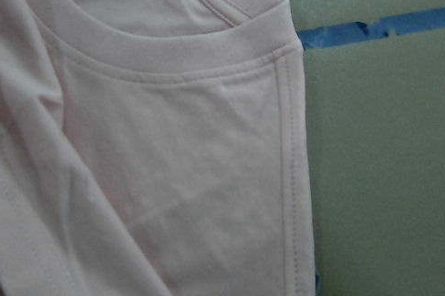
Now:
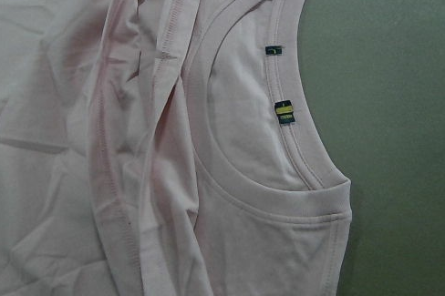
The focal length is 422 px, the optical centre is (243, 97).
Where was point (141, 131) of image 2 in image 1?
out of view
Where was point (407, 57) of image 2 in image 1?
out of view
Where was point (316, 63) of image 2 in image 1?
out of view
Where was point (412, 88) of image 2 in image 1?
out of view
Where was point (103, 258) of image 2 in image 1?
out of view
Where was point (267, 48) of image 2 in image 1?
out of view
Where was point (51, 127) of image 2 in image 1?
out of view
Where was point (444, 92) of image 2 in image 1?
out of view
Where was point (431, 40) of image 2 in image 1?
out of view
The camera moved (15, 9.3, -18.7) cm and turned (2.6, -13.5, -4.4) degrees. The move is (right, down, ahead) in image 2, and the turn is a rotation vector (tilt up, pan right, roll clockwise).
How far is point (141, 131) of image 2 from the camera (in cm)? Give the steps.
Match in image 1: out of view, so can't triangulate
Depth by eye ≈ 30.9 cm
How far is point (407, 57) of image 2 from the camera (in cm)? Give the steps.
Match in image 1: out of view, so can't triangulate
Depth by eye ≈ 30.0 cm
